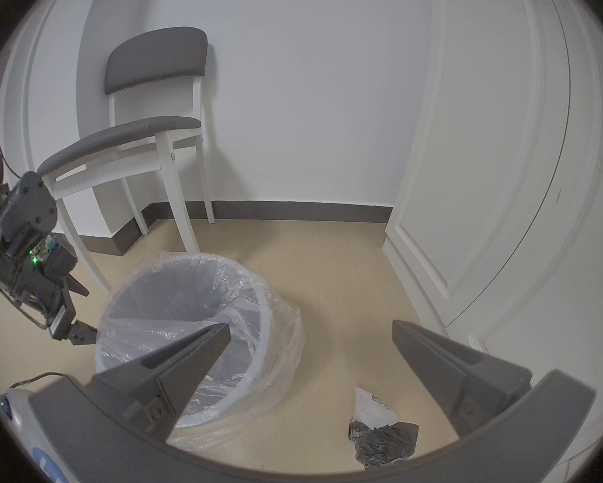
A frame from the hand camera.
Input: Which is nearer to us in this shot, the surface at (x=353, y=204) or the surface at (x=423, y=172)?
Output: The surface at (x=423, y=172).
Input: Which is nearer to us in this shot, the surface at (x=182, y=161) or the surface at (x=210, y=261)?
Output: The surface at (x=210, y=261).
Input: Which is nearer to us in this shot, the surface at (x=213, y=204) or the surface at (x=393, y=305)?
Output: The surface at (x=393, y=305).
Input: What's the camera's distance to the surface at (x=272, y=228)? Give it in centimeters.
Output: 75.5 cm.
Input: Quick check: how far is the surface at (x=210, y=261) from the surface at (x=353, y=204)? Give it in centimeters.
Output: 68.2 cm.
